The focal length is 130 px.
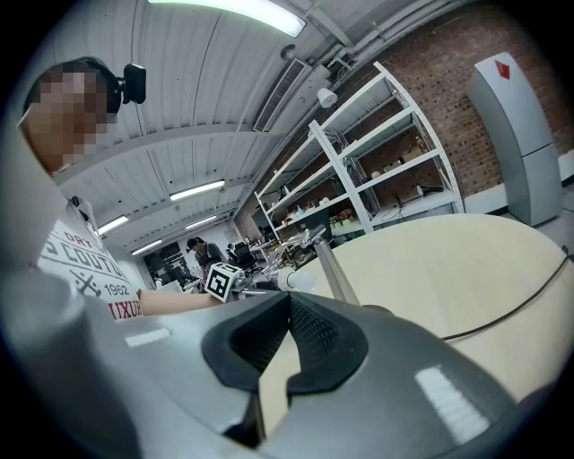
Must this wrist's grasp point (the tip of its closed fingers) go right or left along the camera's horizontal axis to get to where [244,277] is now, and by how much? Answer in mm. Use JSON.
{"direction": "left", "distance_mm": 106}

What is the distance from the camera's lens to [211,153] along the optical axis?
2143 millimetres

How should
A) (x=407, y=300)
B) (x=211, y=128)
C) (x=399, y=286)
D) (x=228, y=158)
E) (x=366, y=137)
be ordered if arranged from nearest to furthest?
1. (x=407, y=300)
2. (x=399, y=286)
3. (x=366, y=137)
4. (x=211, y=128)
5. (x=228, y=158)

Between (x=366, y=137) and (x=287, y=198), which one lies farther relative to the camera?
(x=287, y=198)

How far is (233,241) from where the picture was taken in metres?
4.901

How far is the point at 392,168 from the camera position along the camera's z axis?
1.106m

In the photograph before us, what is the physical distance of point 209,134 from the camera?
1.533 metres

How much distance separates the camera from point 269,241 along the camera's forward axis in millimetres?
4096

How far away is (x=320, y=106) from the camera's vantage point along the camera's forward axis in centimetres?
169.8

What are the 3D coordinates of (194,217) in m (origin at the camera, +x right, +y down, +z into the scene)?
(-3.389, -0.348, 4.169)

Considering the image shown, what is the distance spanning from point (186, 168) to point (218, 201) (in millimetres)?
2256

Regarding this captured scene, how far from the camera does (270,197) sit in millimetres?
3309

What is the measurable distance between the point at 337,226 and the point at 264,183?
2569mm

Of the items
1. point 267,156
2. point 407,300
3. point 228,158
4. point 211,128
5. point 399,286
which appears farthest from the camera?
point 267,156

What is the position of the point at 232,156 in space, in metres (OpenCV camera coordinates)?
(-1.247, -1.536, 2.600)

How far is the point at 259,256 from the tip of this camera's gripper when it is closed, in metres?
5.046

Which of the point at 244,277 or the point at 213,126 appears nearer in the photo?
the point at 244,277

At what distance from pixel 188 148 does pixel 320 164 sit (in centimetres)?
225.2

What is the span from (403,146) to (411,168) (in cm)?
29.9

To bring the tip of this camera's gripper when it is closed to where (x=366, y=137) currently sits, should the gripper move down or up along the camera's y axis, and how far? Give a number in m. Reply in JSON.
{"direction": "up", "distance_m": 0.925}

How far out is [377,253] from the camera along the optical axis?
52.1 centimetres

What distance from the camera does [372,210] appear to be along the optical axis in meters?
1.820

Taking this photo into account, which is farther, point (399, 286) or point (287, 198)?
point (287, 198)

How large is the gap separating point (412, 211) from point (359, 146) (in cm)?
82.6

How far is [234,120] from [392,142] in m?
2.296

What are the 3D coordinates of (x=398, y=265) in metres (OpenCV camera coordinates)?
(0.361, 0.129, 0.371)

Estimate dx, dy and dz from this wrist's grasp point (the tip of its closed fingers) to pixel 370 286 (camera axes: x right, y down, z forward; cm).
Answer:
(26.0, 13.3, 26.1)
